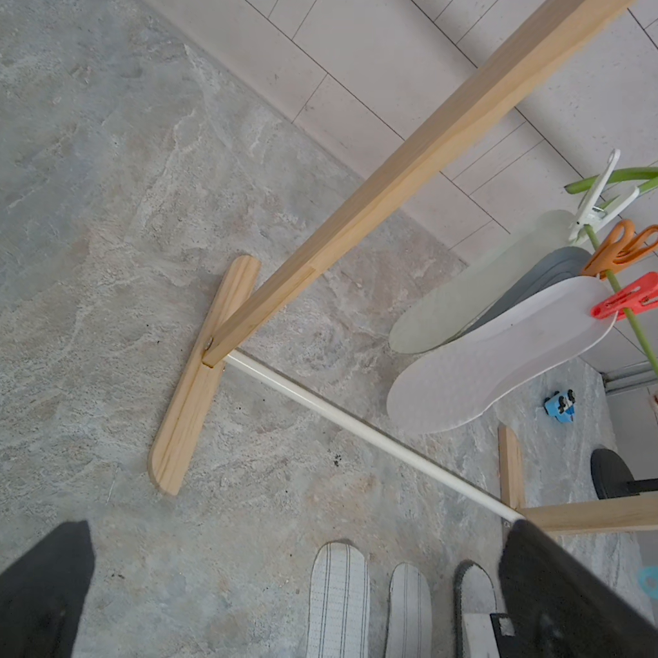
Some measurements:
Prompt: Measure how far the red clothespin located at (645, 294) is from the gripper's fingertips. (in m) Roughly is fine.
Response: 0.30

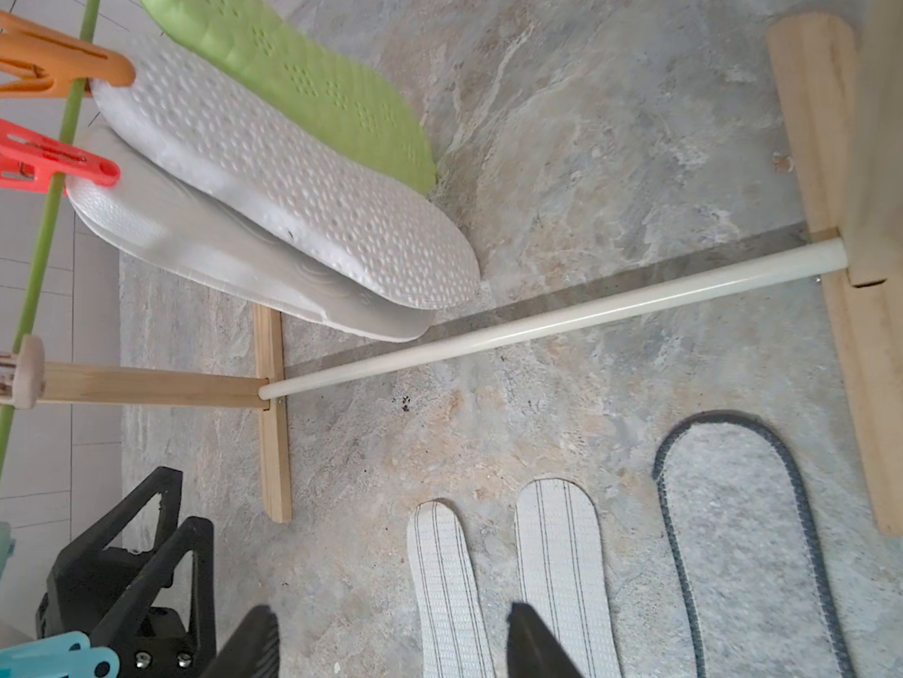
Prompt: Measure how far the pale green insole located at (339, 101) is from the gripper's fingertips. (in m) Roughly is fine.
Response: 0.27

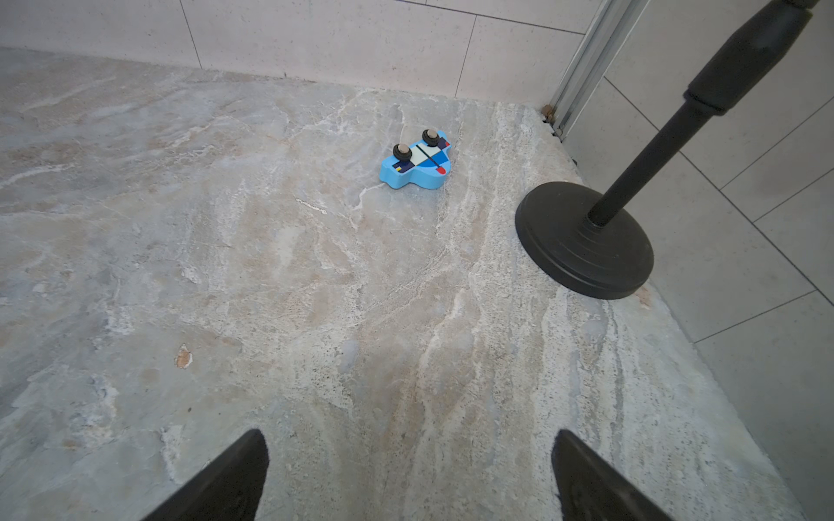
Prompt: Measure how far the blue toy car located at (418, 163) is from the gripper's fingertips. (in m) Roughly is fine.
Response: 0.21

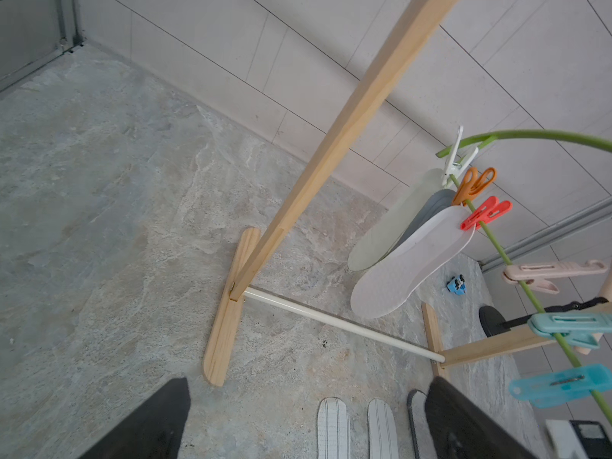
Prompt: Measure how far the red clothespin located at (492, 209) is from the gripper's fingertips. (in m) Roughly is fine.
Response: 0.27

